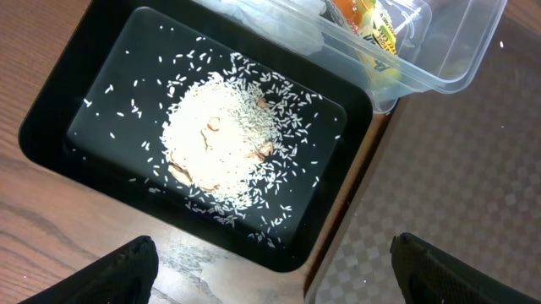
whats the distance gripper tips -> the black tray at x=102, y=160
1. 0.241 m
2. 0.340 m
1
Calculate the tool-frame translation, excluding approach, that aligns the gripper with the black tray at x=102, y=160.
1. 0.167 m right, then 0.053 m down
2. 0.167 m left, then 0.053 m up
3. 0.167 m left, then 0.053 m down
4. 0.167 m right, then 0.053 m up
3
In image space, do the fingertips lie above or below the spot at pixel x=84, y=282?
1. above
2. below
1
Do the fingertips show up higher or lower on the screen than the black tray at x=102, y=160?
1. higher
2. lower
2
